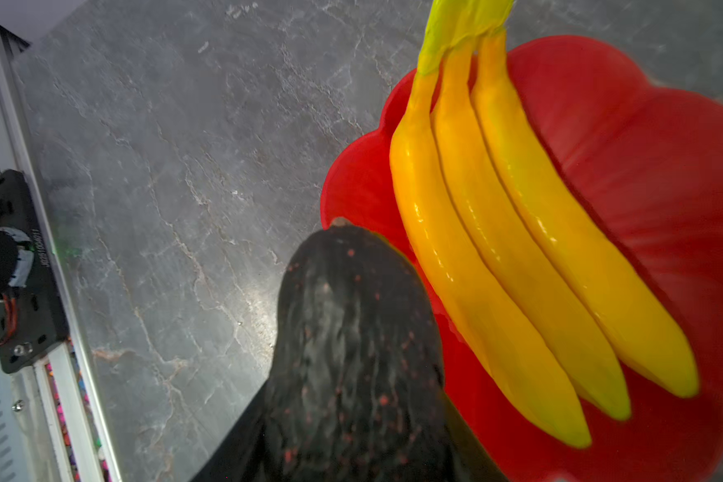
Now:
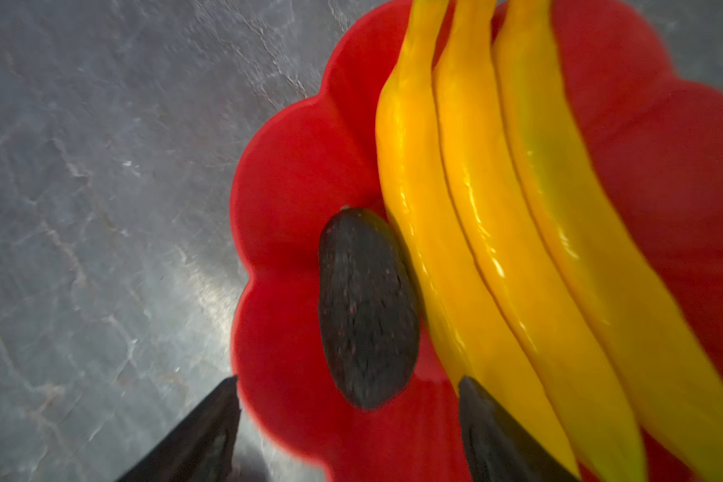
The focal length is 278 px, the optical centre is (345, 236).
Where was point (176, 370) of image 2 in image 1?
[270, 345]
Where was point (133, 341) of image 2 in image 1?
[238, 324]
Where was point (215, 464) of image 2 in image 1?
on the gripper
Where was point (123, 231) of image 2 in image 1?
[232, 241]
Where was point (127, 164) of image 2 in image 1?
[235, 192]
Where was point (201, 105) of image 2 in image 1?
[286, 147]
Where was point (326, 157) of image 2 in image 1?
[385, 171]
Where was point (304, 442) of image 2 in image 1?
hidden
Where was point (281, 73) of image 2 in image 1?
[344, 119]
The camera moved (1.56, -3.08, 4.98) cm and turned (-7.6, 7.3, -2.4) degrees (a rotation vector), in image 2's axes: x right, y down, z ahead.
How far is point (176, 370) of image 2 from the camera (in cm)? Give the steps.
Match in image 1: (270, 345)
Lens distortion: small, but non-square pixels can throw off triangulation
Depth ≈ 18.3 cm
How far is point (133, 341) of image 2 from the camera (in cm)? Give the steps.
Match in image 1: (238, 324)
Lens distortion: small
Without the rotation = (238, 324) rotated by (7.6, -7.3, 2.4) degrees = (196, 283)
Parallax in x = 196 - 133 = 63 px
Pixels from centre = 196 - 345 = -149 px
Depth = (focal length · move right - pixels from centre · move ahead) / parallax = (278 · 1.56 - (-149) · 4.98) / 63 = (433.68 - (-742.02)) / 63 = 1175.7 / 63 = 18.7 cm
